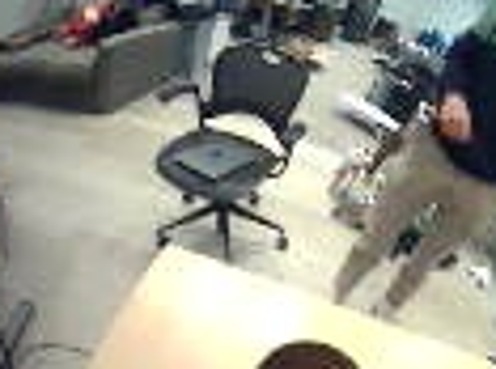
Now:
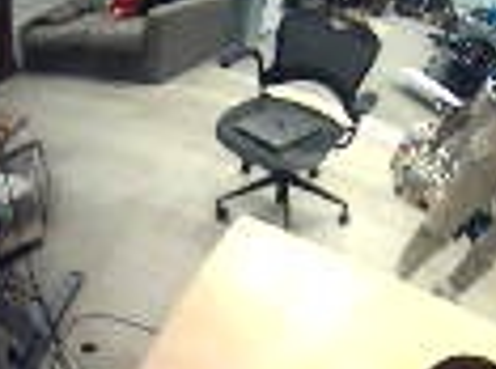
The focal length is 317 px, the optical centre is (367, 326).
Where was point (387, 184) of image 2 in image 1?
[324, 208]
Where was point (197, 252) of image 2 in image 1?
[133, 281]
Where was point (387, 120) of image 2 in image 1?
[325, 147]
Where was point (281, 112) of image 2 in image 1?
[218, 144]
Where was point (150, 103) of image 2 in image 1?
[98, 134]
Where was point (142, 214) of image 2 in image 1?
[88, 244]
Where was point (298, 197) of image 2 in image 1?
[238, 224]
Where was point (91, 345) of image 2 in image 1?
out of view
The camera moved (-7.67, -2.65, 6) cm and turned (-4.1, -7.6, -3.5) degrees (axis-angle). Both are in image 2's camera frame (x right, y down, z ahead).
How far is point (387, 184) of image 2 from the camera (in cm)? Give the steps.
Same point in image 1: (324, 208)
Lens distortion: too large to triangulate
Estimated depth ≈ 196.5 cm
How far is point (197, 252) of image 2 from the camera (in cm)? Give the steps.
Same point in image 1: (133, 281)
Lens distortion: too large to triangulate
Estimated depth ≈ 129.6 cm
